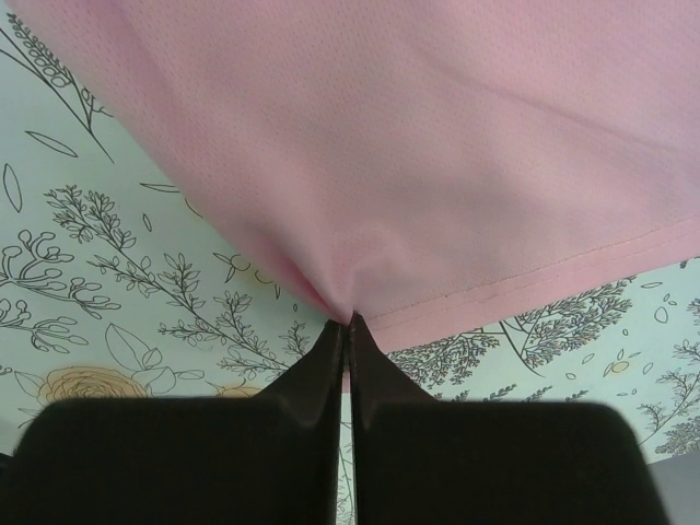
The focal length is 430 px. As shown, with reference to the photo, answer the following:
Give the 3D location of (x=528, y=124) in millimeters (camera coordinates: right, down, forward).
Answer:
(46, -37, 110)

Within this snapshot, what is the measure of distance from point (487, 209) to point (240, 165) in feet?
0.231

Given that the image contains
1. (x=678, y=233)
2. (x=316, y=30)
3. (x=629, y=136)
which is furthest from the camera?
(x=678, y=233)

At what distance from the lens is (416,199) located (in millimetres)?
121

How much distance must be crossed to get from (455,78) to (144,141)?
7.6 centimetres

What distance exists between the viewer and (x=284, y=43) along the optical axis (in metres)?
0.093

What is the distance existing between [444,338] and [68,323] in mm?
131

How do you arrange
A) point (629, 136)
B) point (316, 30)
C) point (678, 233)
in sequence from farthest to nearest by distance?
1. point (678, 233)
2. point (629, 136)
3. point (316, 30)

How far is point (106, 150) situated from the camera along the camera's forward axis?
10.5cm

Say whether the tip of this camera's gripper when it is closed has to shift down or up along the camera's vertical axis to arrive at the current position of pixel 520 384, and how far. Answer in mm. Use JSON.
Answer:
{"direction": "down", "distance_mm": 32}

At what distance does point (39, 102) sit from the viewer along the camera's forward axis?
0.315 feet

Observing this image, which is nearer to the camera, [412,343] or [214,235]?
[214,235]

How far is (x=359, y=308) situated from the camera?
146mm

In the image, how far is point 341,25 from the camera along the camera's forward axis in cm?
9.2

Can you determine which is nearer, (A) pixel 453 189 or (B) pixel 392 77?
(B) pixel 392 77

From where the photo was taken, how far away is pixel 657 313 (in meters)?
0.164

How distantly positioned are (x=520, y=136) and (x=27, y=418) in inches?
8.18

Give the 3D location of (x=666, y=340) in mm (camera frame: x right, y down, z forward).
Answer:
(131, 30, 176)

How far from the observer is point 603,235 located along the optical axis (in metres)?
0.136

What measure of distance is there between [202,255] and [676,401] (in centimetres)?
23.1

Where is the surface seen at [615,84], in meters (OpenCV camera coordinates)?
(0.066, -0.046, 0.106)

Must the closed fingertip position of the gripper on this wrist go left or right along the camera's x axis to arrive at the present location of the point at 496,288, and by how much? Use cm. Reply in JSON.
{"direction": "right", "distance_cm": 5.1}

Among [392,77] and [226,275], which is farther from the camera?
[226,275]

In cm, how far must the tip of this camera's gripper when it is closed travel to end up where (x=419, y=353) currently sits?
3.6

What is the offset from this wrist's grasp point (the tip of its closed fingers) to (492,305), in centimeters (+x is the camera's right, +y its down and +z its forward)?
(5.1, -0.6, 0.0)

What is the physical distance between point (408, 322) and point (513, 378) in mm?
65

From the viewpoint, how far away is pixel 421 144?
11.0 centimetres
